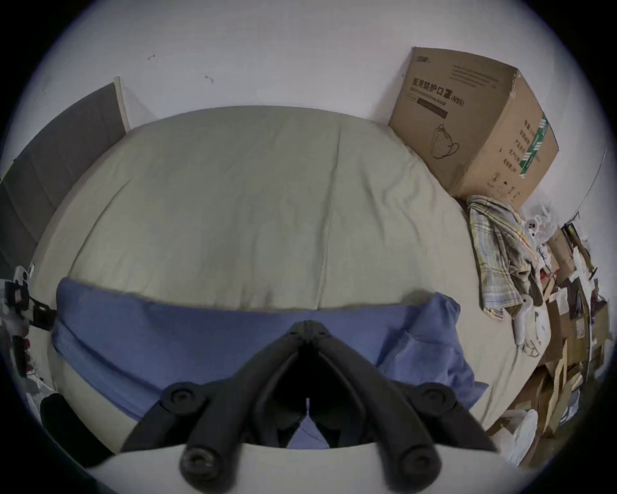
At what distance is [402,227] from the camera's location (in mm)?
307

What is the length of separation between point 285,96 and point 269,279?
87.5cm

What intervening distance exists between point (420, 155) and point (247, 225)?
69.4 centimetres

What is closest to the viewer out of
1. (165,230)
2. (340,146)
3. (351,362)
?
(351,362)

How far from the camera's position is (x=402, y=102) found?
0.630 metres

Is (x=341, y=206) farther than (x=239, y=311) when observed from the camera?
Yes

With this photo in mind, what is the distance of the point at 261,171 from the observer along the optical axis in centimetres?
34.0

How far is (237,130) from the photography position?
1.525 feet

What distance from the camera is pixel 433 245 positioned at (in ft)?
0.973

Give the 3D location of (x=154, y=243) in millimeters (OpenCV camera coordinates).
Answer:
(-238, -6, 216)

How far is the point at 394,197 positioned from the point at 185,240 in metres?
0.400

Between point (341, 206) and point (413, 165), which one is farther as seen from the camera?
point (413, 165)

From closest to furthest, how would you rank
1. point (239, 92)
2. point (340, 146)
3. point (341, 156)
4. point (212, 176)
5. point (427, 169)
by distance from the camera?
point (212, 176)
point (341, 156)
point (340, 146)
point (427, 169)
point (239, 92)

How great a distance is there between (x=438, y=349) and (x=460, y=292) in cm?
13.6

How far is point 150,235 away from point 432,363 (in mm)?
451

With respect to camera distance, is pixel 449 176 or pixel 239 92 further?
pixel 239 92

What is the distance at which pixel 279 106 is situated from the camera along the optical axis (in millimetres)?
690

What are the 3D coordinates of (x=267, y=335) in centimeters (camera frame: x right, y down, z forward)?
(-4.3, 9.4, 17.8)

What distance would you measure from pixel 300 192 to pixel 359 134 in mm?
445

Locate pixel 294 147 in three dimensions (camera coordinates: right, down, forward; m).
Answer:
(-0.037, -0.256, 0.421)

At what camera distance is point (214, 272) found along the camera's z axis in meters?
0.210

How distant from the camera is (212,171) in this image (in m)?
0.327

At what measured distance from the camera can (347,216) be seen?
29.9 centimetres
